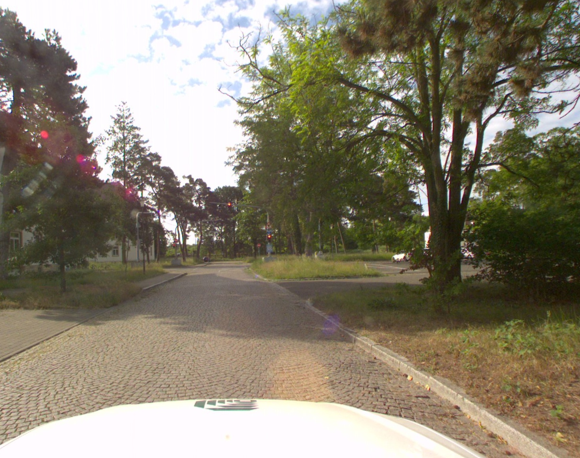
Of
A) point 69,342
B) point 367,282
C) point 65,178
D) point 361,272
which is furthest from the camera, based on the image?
point 361,272

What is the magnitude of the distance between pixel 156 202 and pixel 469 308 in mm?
53378

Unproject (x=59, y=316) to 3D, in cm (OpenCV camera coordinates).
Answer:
(-670, 249, 991)

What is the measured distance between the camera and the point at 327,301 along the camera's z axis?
10619 millimetres

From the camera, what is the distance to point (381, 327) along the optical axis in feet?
24.2

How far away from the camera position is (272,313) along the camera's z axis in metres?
9.94

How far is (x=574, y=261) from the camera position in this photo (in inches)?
425

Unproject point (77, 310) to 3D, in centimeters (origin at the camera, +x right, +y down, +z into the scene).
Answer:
(-688, 257, 1119)

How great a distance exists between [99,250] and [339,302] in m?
9.94

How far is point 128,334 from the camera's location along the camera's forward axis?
7.12 meters

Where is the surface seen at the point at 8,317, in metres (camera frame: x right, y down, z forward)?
(-8.12, 2.48, 9.57)

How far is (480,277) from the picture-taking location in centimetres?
1024

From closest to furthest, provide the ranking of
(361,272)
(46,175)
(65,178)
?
(46,175) < (65,178) < (361,272)

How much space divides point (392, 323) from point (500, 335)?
2.14m

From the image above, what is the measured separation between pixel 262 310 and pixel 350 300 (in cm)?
230

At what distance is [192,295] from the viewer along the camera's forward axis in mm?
14150

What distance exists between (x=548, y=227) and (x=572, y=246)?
25.0 inches

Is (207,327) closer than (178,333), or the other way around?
(178,333)

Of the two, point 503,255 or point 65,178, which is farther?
point 65,178

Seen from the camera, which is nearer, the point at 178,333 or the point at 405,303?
the point at 178,333

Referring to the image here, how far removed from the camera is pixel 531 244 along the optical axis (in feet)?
30.8

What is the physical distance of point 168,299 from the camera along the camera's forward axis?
13.2 m

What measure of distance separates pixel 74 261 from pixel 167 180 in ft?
149
